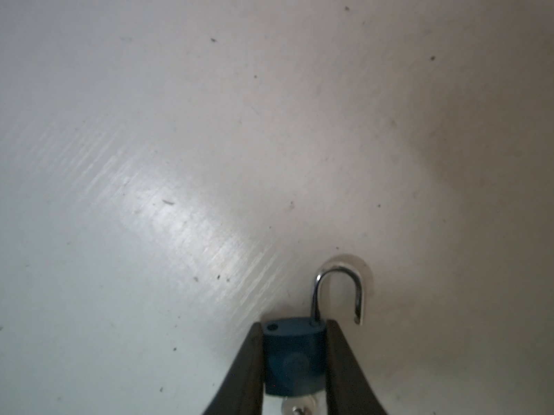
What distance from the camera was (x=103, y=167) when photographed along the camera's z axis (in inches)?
3.74

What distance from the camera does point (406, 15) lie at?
80 millimetres

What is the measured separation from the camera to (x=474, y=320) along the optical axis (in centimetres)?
9.3

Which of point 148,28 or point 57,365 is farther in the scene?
point 57,365

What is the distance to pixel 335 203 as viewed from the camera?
0.091 metres

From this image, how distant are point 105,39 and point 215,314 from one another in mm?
107

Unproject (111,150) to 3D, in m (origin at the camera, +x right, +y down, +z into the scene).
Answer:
(-0.063, -0.021, 0.094)

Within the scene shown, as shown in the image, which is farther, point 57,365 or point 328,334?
point 57,365

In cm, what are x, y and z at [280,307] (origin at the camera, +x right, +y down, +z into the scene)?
(0.2, 4.0, 9.9)

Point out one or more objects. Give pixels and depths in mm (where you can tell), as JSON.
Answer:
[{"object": "silver key", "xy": [296, 410]}, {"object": "small blue padlock", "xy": [294, 354], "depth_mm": 87}]

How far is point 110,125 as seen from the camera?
93 millimetres

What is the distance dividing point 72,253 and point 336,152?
4.40 inches

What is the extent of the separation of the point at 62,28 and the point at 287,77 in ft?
0.272

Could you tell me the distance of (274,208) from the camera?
9.3 centimetres

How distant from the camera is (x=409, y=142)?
0.086m

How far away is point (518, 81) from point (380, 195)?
6.5 centimetres

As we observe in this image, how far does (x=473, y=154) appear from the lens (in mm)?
84
